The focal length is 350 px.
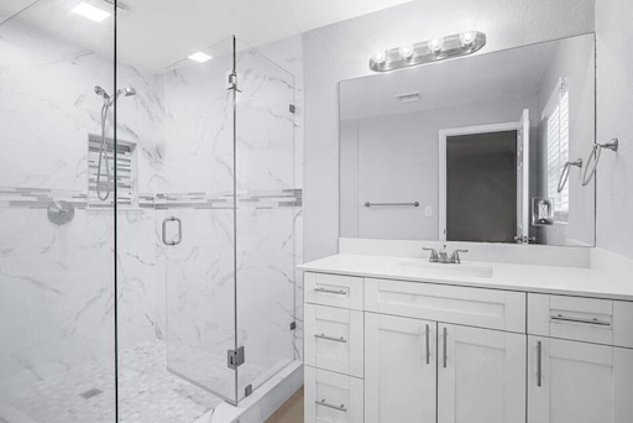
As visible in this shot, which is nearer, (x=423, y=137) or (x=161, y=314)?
(x=423, y=137)

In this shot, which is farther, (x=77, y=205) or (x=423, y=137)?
(x=423, y=137)

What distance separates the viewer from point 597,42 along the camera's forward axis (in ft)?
5.74

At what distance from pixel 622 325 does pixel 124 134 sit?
296cm

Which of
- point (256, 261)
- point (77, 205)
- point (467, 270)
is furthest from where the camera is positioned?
point (256, 261)

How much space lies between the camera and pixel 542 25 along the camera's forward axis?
192 centimetres

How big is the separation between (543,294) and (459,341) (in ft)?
1.22

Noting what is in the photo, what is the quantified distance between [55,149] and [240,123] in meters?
0.98

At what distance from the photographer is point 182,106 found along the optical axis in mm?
2250

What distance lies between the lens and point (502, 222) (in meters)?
1.98

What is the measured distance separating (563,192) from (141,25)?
9.18 ft

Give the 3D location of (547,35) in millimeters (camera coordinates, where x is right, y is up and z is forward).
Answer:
(1200, 920, 1910)

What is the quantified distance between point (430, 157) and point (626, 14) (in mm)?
991

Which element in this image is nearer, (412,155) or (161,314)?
(412,155)

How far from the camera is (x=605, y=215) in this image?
1618mm

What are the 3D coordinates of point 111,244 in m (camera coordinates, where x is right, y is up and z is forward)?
(-0.75, -0.12, 1.26)

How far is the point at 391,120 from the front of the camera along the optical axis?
2255 millimetres

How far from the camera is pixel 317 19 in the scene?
2387 mm

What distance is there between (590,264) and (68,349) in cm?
240

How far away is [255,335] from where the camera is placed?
221 centimetres

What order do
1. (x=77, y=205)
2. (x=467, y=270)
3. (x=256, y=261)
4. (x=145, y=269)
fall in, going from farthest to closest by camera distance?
(x=145, y=269)
(x=256, y=261)
(x=467, y=270)
(x=77, y=205)

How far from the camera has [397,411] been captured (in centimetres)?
162

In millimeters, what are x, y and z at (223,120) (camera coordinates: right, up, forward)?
(-566, 547, 2103)
